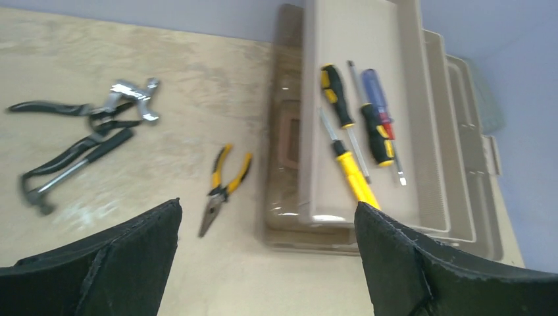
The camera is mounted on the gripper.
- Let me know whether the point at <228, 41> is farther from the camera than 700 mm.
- no
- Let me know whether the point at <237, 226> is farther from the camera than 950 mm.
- no
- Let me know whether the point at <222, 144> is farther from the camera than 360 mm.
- yes
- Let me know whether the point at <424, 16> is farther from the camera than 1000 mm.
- no
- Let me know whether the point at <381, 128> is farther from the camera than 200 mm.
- yes
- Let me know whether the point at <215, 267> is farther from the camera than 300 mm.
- yes
